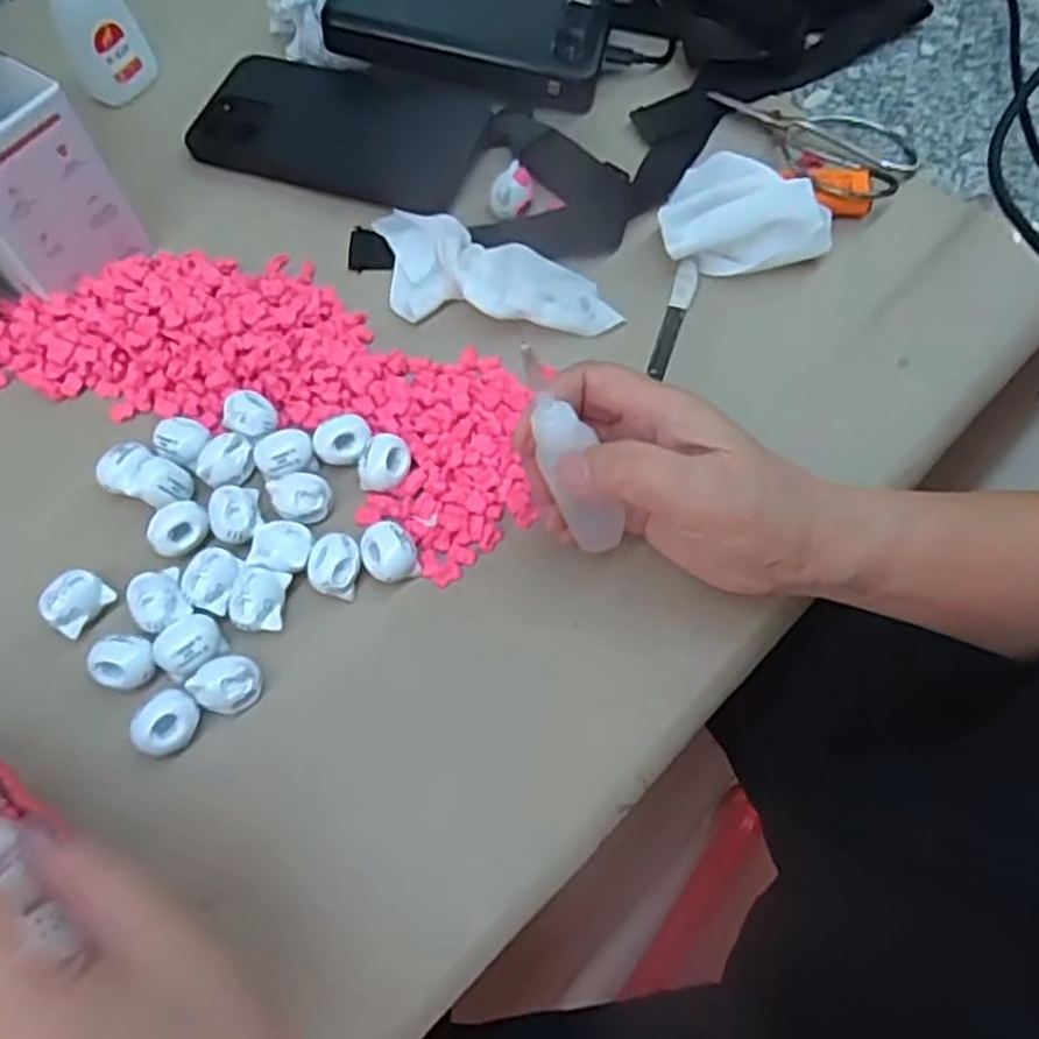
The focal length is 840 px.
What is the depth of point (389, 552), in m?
0.344
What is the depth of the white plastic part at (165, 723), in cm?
32.4
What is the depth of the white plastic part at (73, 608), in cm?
35.0
